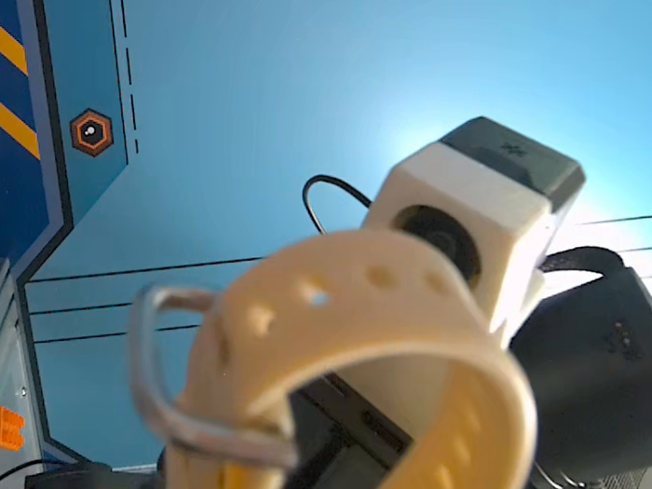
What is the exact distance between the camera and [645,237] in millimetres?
807

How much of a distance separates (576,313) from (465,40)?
475 mm

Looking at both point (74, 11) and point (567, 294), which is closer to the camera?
point (567, 294)

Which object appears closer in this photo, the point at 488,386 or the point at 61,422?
the point at 488,386

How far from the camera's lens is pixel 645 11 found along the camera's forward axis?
27.44 inches

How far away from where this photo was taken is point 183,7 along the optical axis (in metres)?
0.574

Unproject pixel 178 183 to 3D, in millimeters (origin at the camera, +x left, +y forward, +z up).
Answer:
(159, 644, 60)

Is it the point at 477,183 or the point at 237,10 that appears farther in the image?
the point at 237,10

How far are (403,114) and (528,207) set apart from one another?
1.784ft

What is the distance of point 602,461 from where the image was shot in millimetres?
242

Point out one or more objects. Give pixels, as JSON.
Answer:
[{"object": "strap", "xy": [402, 345]}]

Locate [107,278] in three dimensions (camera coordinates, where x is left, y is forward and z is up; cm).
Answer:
(24.3, 66.7, -3.5)

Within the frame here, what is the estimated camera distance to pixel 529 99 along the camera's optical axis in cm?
70.6

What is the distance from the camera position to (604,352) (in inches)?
9.21

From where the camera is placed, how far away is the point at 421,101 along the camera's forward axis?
67.6 centimetres

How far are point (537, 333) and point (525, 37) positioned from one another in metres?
0.505

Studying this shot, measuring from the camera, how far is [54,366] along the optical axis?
699 mm

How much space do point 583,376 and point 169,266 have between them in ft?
1.683
